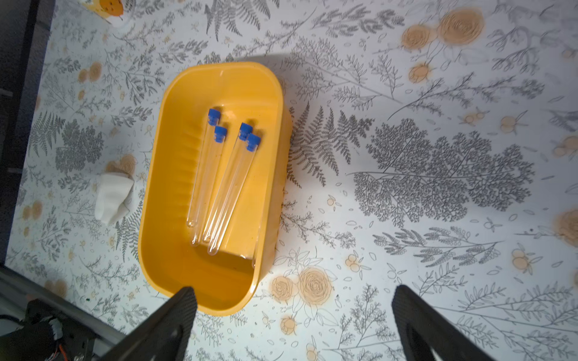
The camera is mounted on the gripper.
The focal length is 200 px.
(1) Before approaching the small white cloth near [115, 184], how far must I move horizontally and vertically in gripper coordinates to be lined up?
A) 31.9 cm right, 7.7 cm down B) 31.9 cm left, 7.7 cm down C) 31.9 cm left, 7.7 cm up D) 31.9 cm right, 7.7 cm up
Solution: B)
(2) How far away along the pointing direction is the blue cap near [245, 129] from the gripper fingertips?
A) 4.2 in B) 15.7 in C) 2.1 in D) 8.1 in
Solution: D)
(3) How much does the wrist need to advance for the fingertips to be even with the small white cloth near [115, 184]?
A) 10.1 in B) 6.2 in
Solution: A)
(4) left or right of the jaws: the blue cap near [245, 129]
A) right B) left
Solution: B)
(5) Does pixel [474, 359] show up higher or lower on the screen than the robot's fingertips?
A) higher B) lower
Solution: B)
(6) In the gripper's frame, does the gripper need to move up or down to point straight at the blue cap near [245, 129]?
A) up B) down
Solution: A)
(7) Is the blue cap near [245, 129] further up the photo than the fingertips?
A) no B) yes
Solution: B)
